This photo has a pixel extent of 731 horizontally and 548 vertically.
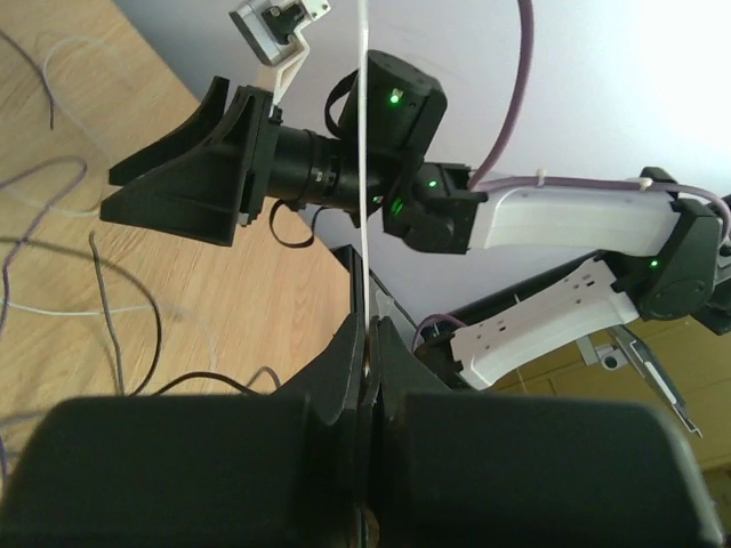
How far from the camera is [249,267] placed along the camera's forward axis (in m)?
0.50

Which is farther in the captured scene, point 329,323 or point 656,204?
point 329,323

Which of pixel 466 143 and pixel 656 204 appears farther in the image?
pixel 466 143

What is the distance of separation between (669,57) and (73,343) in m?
0.77

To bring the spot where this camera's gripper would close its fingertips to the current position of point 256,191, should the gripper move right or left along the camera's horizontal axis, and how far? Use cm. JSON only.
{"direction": "left", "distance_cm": 7.0}

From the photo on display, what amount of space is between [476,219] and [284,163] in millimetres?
161

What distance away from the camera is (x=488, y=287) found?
900 millimetres

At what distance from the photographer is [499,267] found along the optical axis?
86.5 centimetres

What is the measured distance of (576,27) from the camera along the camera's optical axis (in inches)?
22.78

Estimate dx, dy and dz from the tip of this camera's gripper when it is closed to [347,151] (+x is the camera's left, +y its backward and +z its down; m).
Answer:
(0.008, -0.194, -0.113)

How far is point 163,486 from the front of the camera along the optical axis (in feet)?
0.10

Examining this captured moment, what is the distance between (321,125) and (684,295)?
1.632 ft

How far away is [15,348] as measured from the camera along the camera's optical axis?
25.4 centimetres

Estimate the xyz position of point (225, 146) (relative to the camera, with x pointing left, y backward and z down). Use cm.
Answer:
(8.6, -27.2, -7.8)

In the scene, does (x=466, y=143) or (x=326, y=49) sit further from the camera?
(x=466, y=143)

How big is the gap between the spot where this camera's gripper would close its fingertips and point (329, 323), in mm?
468

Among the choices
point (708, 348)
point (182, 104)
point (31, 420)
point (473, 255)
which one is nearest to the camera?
point (31, 420)

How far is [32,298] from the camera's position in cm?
27.4

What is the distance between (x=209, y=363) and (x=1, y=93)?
250 mm

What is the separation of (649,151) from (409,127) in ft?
1.88

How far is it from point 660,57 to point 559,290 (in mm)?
396

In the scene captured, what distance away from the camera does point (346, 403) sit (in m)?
0.07

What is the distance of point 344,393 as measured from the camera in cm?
8.0

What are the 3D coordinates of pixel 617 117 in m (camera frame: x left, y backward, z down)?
(-0.377, -0.664, -0.237)

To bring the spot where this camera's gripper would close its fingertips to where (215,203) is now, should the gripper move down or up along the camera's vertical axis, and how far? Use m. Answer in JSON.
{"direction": "up", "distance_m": 0.064}

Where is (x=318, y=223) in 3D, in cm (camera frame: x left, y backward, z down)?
(8.3, -77.8, -9.0)

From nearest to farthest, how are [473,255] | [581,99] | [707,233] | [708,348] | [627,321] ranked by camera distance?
1. [707,233]
2. [627,321]
3. [581,99]
4. [473,255]
5. [708,348]
